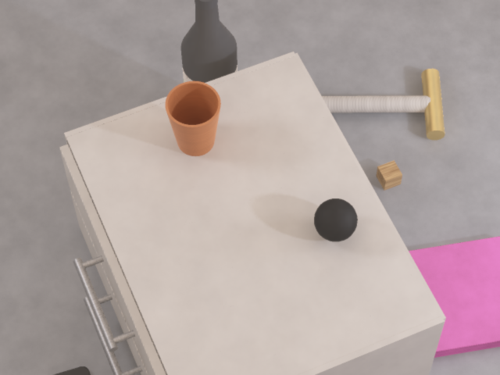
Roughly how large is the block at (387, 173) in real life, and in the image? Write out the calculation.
Physical size ≈ 3.5 cm
Endpoints: (383, 164), (394, 186)
Size in the image = sqrt((394 - 383)^2 + (186 - 164)^2) = 25 px
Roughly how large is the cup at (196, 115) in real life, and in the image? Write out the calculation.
Physical size ≈ 9.3 cm
Endpoints: (185, 82), (208, 151)
Size in the image = sqrt((208 - 185)^2 + (151 - 82)^2) = 73 px
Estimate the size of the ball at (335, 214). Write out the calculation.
Physical size ≈ 5.0 cm
Endpoints: (335, 198), (335, 241)
Size in the image = 241 - 198 = 43 px
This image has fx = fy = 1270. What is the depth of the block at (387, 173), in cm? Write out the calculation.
Depth = focal length * physical size / size in the image = 1270 * 3.5 / 25 = 177.8 cm
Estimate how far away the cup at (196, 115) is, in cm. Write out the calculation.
Depth = focal length * physical size / size in the image = 1270 * 9.3 / 73 = 161.8 cm
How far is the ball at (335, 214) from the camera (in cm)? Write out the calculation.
Depth = focal length * physical size / size in the image = 1270 * 5.0 / 43 = 147.7 cm
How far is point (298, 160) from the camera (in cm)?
158.5
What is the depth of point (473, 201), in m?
1.812
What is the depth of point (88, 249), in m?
1.777
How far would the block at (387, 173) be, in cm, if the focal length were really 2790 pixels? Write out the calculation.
Depth = focal length * physical size / size in the image = 2790 * 3.5 / 25 = 390.6 cm
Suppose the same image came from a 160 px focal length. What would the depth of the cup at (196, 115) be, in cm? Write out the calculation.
Depth = focal length * physical size / size in the image = 160 * 9.3 / 73 = 20.4 cm
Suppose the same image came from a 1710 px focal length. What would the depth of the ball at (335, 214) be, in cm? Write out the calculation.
Depth = focal length * physical size / size in the image = 1710 * 5.0 / 43 = 198.8 cm
